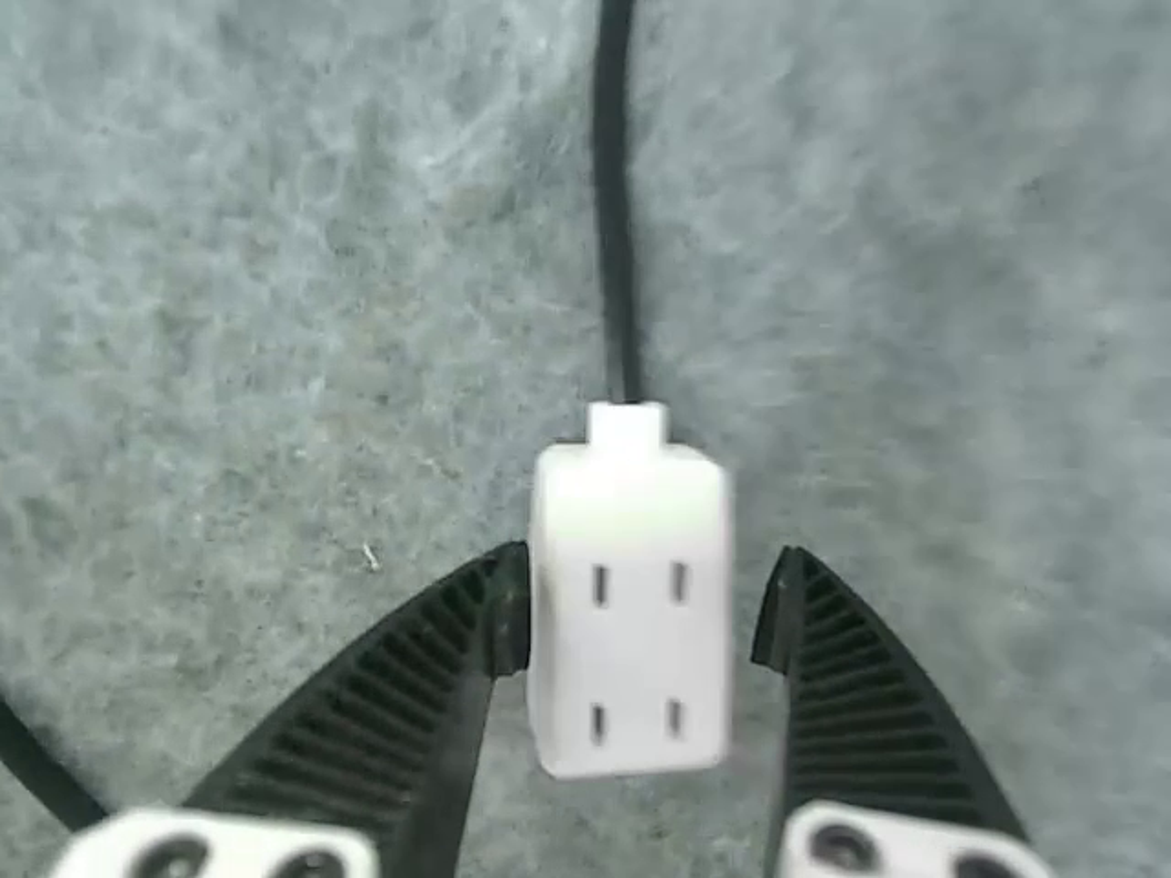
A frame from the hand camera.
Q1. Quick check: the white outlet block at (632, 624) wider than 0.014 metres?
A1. Yes

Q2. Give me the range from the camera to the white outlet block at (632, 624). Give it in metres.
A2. Approximately 0.123 metres

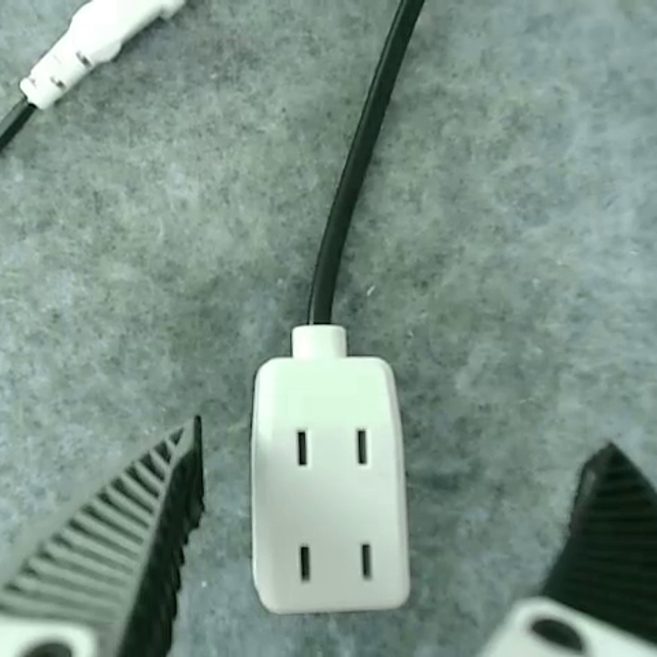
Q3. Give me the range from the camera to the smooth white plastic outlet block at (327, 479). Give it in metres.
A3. Approximately 0.110 metres

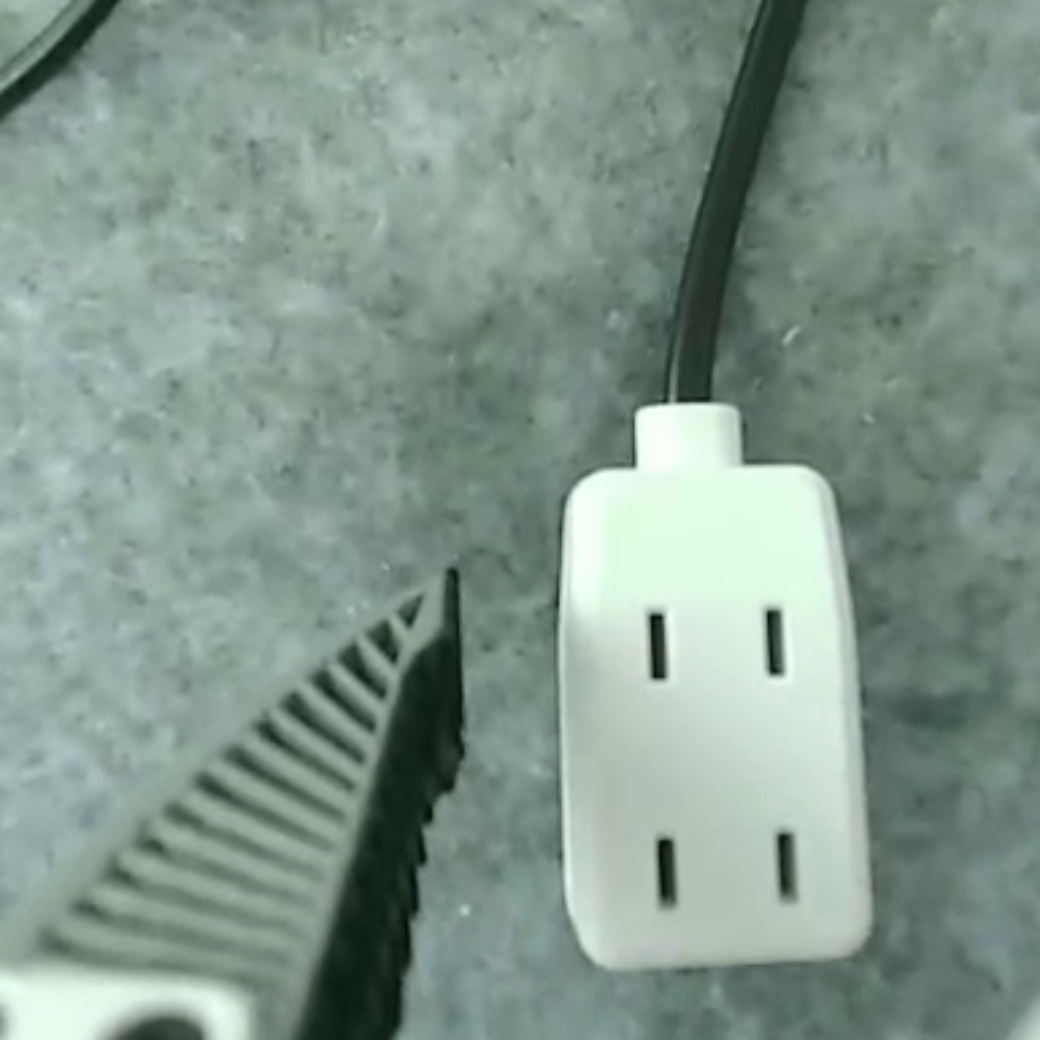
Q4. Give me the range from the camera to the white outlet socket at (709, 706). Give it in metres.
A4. Approximately 0.109 metres

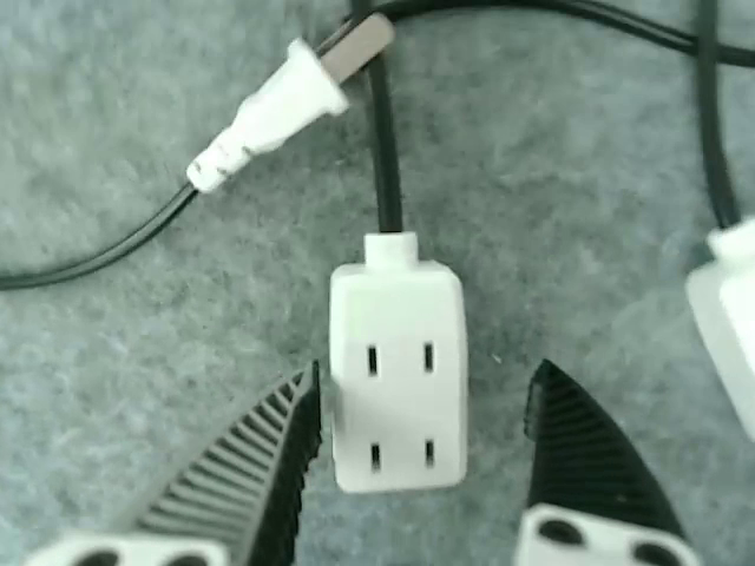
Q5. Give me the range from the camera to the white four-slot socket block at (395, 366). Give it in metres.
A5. Approximately 0.120 metres

